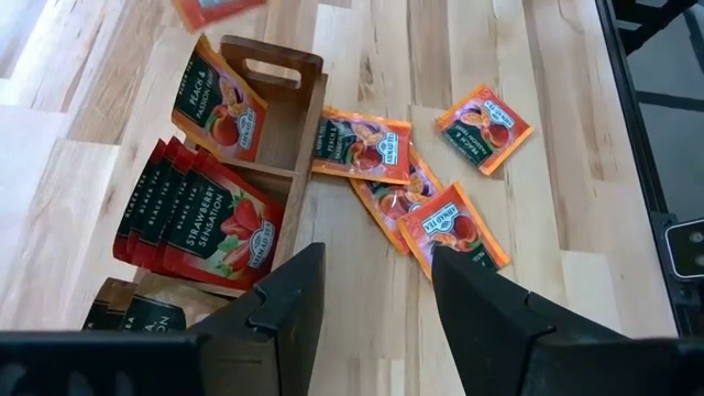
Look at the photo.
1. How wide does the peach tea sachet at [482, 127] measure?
64 millimeters
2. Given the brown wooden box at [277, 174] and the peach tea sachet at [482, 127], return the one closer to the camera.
the brown wooden box
